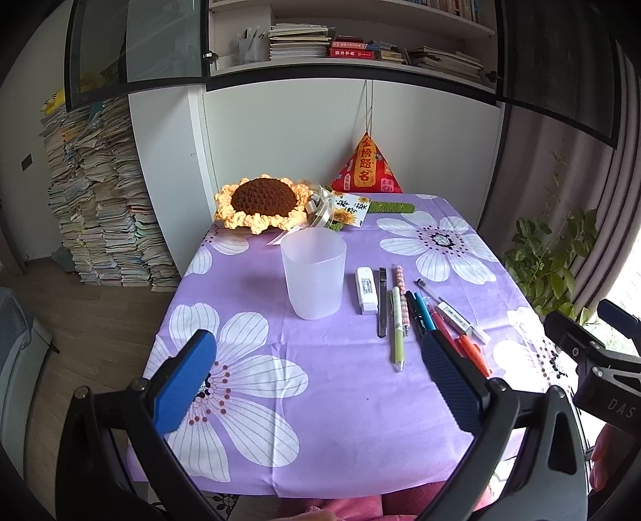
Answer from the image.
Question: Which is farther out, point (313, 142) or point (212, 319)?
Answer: Point (313, 142)

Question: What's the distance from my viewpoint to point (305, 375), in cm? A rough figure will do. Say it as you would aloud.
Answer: Twenty-five centimetres

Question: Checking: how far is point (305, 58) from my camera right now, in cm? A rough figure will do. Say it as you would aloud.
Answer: Fifty-four centimetres

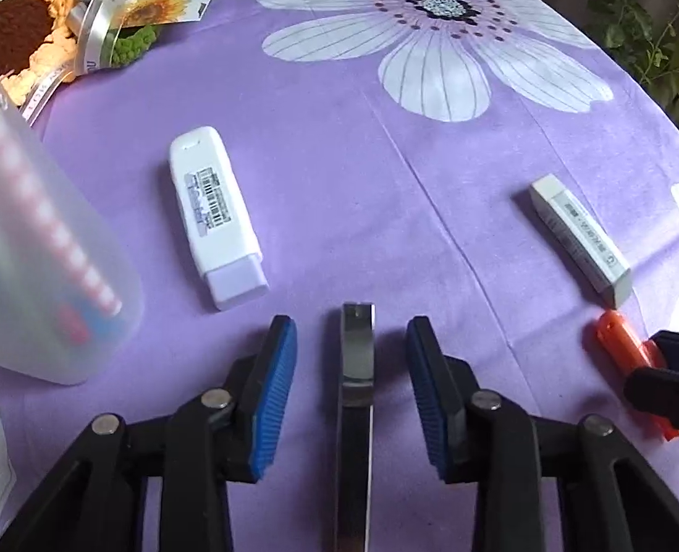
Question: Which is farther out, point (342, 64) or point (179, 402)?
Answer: Point (342, 64)

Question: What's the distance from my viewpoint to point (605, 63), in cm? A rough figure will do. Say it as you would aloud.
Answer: Nineteen centimetres

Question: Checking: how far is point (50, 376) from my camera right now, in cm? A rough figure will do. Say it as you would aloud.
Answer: Eleven centimetres

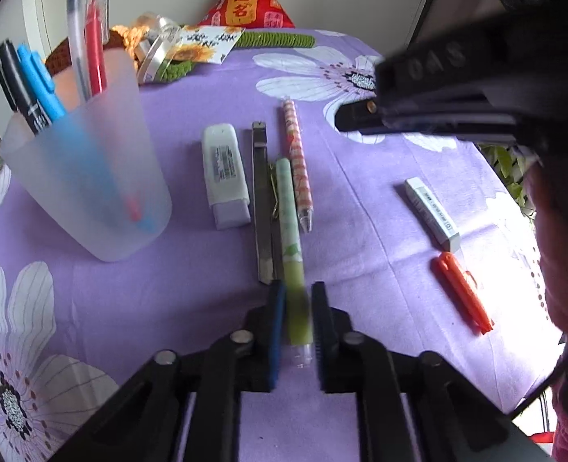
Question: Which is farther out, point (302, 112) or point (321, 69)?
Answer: Point (321, 69)

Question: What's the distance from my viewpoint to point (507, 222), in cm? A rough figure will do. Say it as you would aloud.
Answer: Eighteen centimetres

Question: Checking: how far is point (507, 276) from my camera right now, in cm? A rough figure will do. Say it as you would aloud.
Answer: Fifteen centimetres

